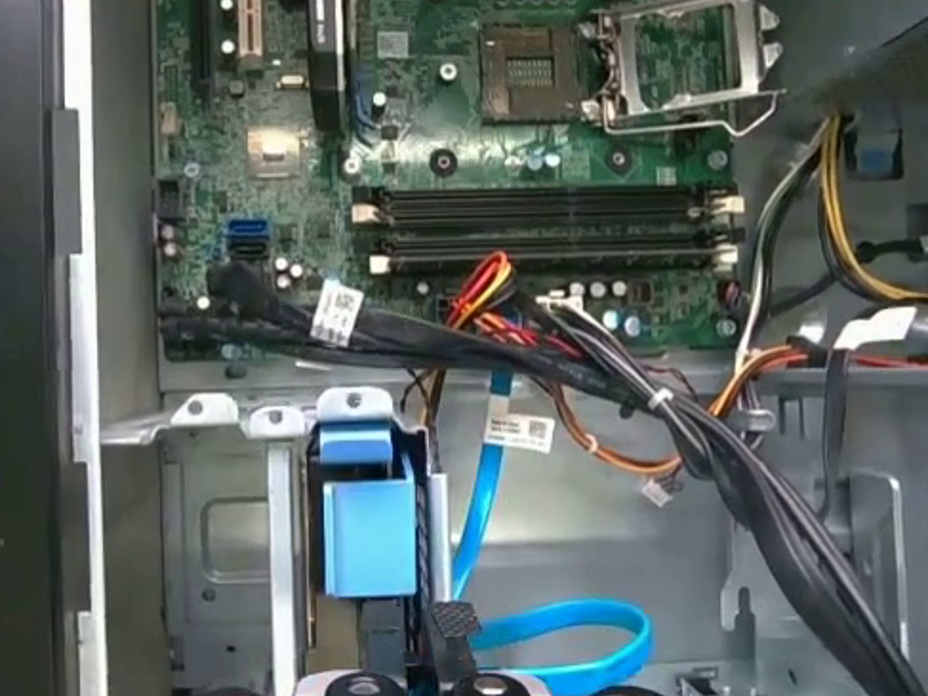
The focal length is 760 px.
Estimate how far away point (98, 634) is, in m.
0.161
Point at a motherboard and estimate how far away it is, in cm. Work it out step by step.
Pixel: (410, 71)
Edge pixels: (159, 117), (706, 117)
Apparent span = 706 - 159 = 547 px
Physical span ~ 22.5 cm
Distance from the camera = focal length * physical span / apparent span = 760 * 22.5 / 547 = 31.3 cm
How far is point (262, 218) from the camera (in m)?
0.313
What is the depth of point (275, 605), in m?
0.175
